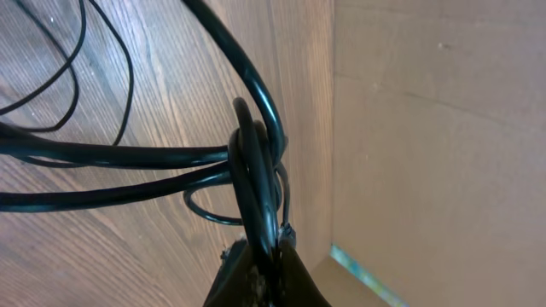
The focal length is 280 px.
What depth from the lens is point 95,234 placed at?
43.0cm

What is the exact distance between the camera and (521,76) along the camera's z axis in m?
0.396

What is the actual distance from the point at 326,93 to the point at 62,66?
0.502m

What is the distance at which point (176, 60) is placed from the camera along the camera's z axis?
401mm

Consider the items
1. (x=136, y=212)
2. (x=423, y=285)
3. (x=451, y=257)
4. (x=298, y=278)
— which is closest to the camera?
(x=298, y=278)

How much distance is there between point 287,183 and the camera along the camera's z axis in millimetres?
673

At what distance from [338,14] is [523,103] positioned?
0.356m

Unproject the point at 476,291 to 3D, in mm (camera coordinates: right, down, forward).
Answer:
(475, 322, 644)

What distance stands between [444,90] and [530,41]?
128 millimetres

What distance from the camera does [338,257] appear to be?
107.6 cm

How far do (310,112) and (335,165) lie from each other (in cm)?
22.7

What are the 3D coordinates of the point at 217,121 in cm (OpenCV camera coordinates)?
(-9.9, -5.7, 49.3)

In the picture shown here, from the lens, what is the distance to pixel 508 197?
48.9 centimetres

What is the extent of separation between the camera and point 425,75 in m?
0.498

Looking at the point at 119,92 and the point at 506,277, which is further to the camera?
the point at 506,277

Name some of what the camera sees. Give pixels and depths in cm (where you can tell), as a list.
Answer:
- thin black flexible cables (252, 170)
- tan cardboard wall (426, 128): 54.3 cm

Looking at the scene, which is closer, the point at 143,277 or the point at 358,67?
the point at 143,277

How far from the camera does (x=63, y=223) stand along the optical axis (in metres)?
0.394
